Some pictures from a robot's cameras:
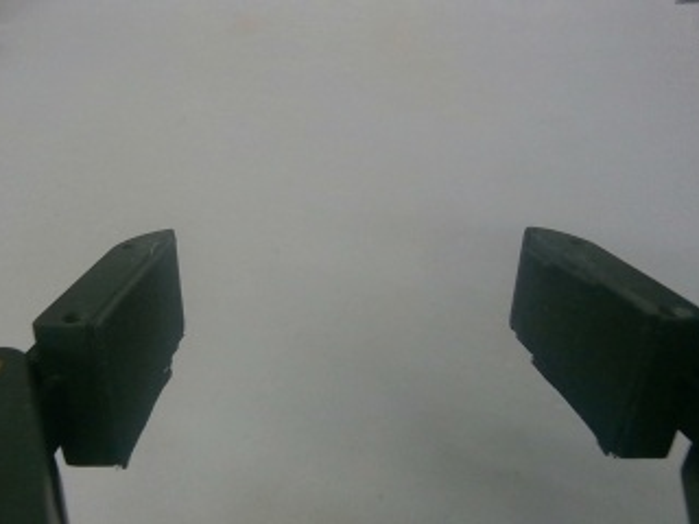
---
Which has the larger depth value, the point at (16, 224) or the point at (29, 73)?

the point at (29, 73)

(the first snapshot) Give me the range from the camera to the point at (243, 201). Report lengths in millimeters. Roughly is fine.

212 mm

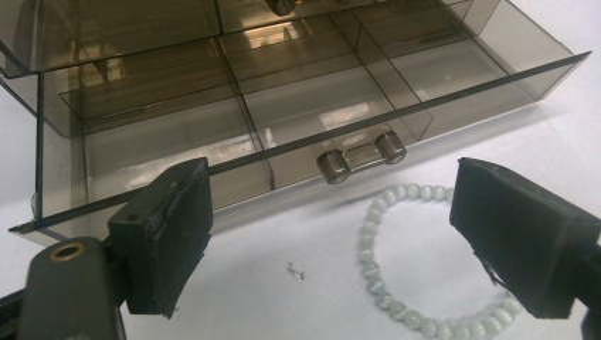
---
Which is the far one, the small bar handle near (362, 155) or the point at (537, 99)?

the point at (537, 99)

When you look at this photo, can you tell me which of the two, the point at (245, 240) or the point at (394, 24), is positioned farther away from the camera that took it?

the point at (394, 24)

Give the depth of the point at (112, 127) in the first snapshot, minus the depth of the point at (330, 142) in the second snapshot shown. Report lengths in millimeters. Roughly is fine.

156 mm

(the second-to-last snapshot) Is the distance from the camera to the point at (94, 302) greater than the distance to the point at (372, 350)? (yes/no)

no

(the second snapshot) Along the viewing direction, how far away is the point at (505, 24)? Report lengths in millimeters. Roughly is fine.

161 mm

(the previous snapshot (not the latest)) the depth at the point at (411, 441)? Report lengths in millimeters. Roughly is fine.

142 mm

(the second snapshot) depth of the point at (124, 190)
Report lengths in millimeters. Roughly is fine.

128 mm

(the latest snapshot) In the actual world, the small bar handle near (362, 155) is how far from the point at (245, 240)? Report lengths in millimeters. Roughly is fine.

56 mm

